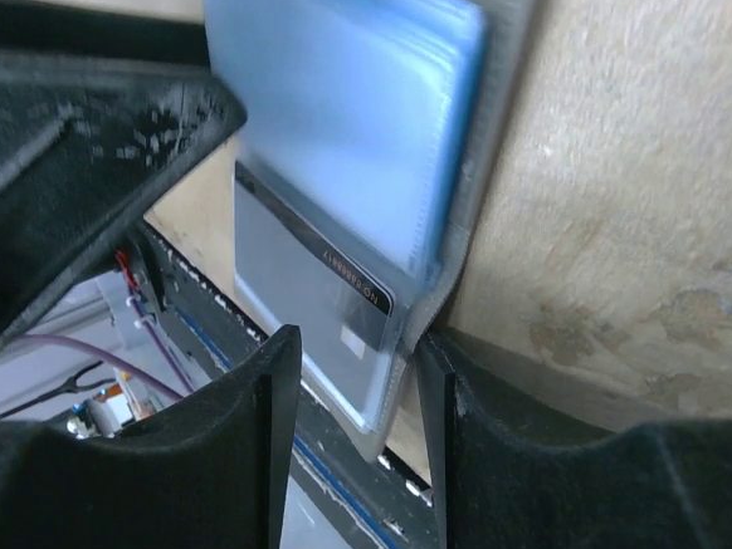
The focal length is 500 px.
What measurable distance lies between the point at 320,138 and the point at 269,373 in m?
0.063

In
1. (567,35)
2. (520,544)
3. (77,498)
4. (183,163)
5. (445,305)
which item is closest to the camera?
(77,498)

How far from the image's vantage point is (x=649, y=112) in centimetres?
7.8

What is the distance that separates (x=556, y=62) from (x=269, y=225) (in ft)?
0.364

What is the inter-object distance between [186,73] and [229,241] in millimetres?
155

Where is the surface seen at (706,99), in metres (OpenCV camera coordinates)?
(0.050, -0.026, 0.072)

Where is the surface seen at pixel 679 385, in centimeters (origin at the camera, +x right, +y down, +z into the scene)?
(6.0, 2.1, 9.4)

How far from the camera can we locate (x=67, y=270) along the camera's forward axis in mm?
109

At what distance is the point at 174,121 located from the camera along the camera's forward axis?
10.4 centimetres

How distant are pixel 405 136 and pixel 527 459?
2.98 inches

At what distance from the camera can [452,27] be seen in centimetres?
9.1

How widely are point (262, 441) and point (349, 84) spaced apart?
78 millimetres

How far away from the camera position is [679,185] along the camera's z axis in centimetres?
7.9

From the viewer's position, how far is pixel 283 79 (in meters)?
0.130

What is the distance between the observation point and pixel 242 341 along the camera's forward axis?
29.9cm

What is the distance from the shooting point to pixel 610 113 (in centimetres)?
8.3

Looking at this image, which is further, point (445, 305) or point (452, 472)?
point (445, 305)

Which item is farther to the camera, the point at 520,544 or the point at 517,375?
the point at 517,375

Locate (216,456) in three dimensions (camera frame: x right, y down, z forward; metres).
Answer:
(-0.019, 0.023, 0.063)

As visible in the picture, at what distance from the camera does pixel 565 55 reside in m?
0.085

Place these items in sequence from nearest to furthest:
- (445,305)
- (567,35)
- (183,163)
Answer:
(567,35)
(183,163)
(445,305)

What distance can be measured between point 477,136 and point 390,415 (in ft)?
0.347

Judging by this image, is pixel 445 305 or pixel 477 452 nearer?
pixel 477 452
